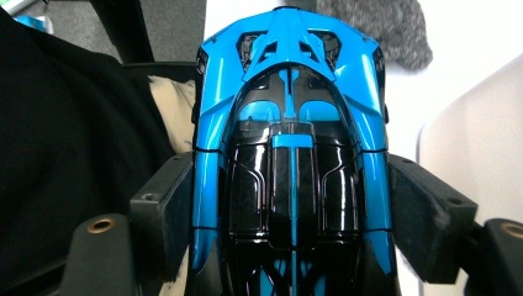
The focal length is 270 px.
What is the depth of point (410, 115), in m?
0.25
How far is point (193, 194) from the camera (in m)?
0.08
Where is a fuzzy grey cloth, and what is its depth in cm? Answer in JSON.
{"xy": [389, 20], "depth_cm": 24.4}
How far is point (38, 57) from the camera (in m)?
0.25
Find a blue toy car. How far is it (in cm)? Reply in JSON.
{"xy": [291, 206], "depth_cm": 7.3}
